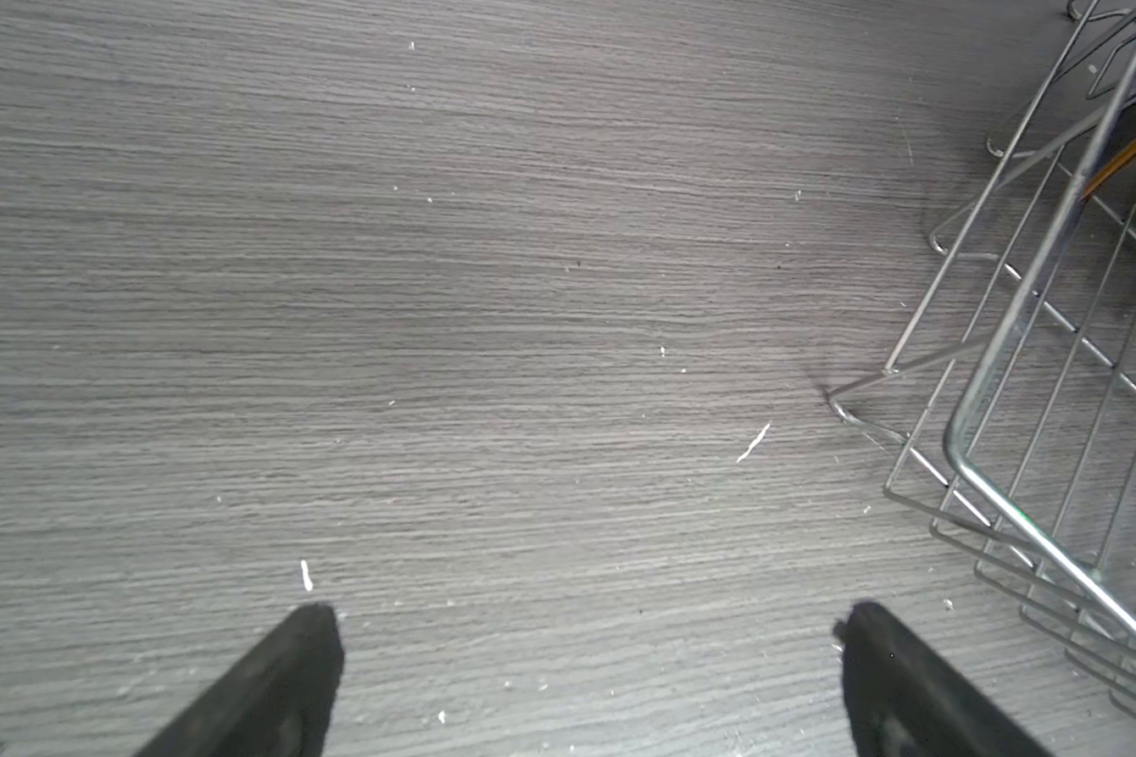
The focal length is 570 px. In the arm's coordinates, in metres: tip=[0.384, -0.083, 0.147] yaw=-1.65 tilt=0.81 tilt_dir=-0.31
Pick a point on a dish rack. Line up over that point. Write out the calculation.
Dish rack: at (1101, 467)
Where the gripper would land: (498, 575)
Error right in the image ≈ 0.310 m
Error up in the image ≈ 0.040 m
Image right, in the arm's axes = (cos(yaw), sin(yaw)) = (cos(-1.65), sin(-1.65)) = (-0.079, -0.997)
Image up, in the arm's axes = (-sin(yaw), cos(yaw)) = (0.997, -0.079)
Move = error right · image right + error up · image up = 0.310 · (-0.079, -0.997) + 0.040 · (0.997, -0.079) = (0.015, -0.312) m
Goal = tip + move = (0.384, -0.083) + (0.015, -0.312) = (0.399, -0.395) m
Distance to move = √(0.015² + (-0.312)²) = 0.312 m
Lined up before the move (within 0.02 m)? 0.312 ≥ 0.02, so no
